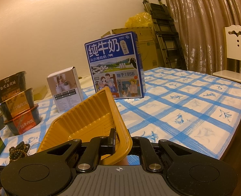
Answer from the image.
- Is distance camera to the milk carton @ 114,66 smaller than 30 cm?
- Nope
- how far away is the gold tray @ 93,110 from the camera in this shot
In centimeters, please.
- 32.9 cm
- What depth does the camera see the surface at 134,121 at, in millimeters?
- 358 mm
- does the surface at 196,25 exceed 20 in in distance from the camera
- Yep
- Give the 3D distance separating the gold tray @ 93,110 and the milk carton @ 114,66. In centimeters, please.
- 24.1 cm
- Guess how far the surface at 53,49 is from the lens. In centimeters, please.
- 111.4 cm
